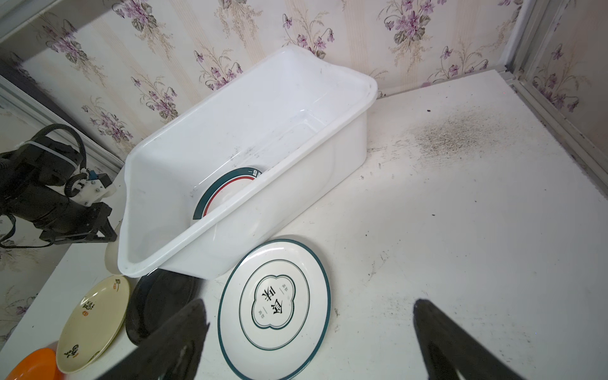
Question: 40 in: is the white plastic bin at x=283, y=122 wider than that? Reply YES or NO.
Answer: NO

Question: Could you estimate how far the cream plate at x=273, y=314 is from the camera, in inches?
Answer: That's 12.7 in.

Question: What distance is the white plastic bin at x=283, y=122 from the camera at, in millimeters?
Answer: About 562 mm.

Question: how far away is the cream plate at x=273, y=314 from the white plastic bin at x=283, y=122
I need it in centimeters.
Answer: My estimate is 41.8 cm.

